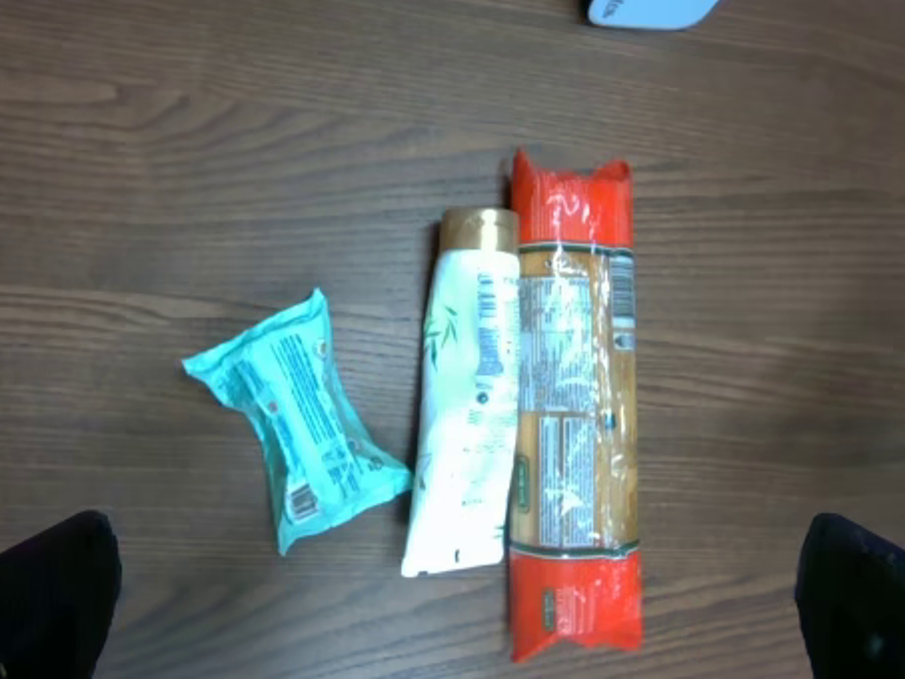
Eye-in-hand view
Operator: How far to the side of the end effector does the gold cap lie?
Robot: right: 0.018 m
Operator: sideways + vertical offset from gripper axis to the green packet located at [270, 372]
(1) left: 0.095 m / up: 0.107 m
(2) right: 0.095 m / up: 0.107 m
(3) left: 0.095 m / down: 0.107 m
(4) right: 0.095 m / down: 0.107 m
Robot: 3
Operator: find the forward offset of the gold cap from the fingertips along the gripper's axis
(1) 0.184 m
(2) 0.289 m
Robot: 2
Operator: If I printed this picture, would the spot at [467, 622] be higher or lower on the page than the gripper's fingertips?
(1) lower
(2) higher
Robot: 1
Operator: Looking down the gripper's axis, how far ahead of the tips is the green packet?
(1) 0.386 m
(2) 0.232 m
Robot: 2
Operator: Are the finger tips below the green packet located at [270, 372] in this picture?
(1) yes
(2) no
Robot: 1
